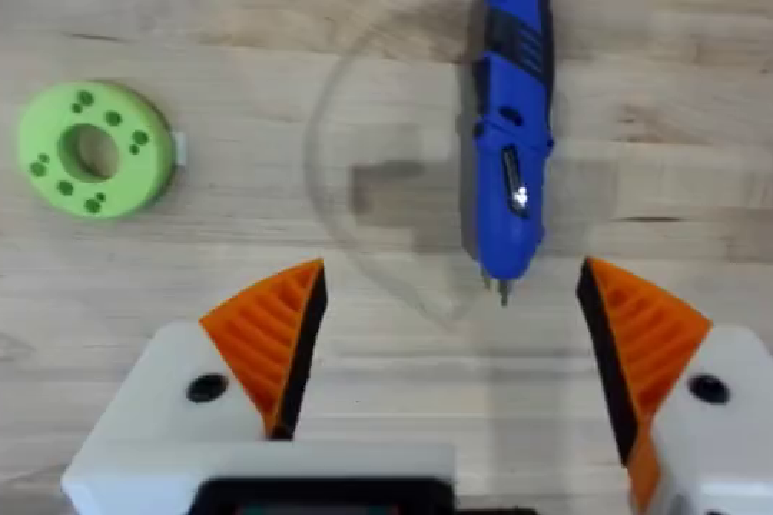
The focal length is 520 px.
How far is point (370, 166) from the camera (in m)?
0.375
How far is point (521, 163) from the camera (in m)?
0.342
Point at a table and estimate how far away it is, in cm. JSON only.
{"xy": [725, 129], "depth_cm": 39.2}
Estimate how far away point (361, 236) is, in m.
0.389
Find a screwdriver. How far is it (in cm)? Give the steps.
Position in the image: (510, 136)
Edges: (474, 152), (548, 152)
Span in the image = 548 - 474 = 74 px
Actual span ≈ 5.0 cm
Depth = focal length · actual span / span in the image = 520 · 5.0 / 74 = 35.1 cm
